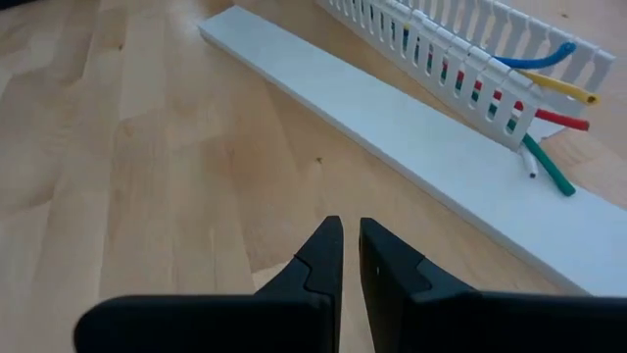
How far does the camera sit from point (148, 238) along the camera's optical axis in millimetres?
199

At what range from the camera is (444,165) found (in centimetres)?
19.2

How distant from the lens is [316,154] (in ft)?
0.727

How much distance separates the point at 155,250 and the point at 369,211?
13.1 centimetres

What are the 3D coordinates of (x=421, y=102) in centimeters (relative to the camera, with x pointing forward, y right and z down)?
(23.9, 8.1, -5.6)

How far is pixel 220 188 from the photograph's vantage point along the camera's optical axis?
0.216 m

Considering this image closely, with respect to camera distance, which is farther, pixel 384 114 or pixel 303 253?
pixel 384 114

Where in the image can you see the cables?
[549, 82]

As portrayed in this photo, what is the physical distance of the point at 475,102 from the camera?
0.211m

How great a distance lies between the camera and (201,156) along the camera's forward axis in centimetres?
23.9

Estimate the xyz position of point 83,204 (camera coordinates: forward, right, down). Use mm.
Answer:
(227, -165, 19)

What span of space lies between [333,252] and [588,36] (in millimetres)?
307

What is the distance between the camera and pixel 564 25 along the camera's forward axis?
0.267 m

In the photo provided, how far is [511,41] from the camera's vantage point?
0.217 meters

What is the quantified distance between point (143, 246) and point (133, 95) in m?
0.179

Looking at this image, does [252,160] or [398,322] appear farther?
[252,160]

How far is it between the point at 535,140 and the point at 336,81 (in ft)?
0.481

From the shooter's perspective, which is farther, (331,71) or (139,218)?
(331,71)
